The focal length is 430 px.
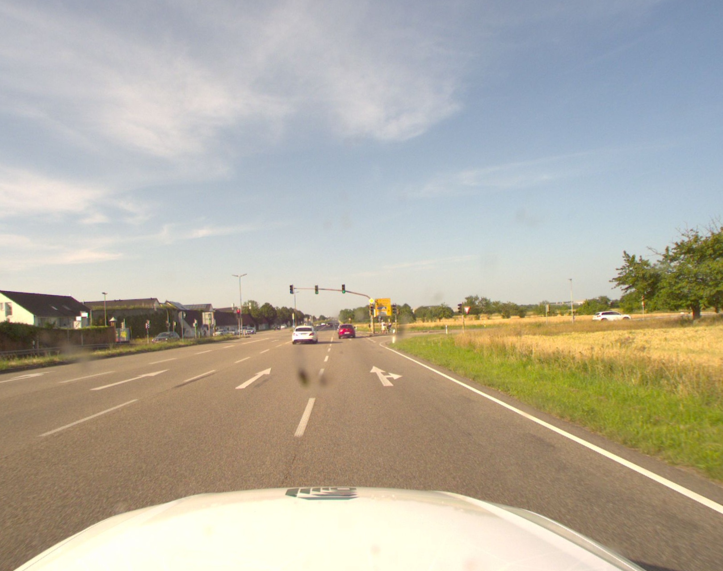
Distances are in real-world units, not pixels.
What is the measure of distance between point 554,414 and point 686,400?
1.87 m

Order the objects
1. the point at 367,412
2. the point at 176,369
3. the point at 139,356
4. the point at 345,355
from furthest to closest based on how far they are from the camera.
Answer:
1. the point at 139,356
2. the point at 345,355
3. the point at 176,369
4. the point at 367,412

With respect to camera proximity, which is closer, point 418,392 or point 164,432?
point 164,432

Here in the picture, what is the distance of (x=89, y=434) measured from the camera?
567 cm

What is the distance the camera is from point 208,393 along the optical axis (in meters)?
9.19

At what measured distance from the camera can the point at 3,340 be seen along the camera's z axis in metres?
27.9

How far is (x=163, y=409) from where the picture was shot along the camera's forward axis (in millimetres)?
7383

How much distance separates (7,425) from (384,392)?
6.86m

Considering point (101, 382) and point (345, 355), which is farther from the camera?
point (345, 355)

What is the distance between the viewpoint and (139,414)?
6.93 m

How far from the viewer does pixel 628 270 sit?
3667 cm

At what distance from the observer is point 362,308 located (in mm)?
56018

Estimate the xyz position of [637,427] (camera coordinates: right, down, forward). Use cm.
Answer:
(341, 178, 572)

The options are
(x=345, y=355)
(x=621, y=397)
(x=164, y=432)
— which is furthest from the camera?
(x=345, y=355)

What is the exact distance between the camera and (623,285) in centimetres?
3815

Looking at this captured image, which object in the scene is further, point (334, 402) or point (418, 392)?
point (418, 392)

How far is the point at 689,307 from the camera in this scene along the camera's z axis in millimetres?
37205

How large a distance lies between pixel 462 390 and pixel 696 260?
31310 millimetres

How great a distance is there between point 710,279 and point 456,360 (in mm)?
28151

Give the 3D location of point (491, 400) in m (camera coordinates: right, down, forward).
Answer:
(2.38, 2.14, 8.29)

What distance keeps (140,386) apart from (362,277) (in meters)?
46.3

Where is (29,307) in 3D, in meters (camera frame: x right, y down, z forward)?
(-58.71, 3.74, 70.28)

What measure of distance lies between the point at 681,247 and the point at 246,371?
32807mm
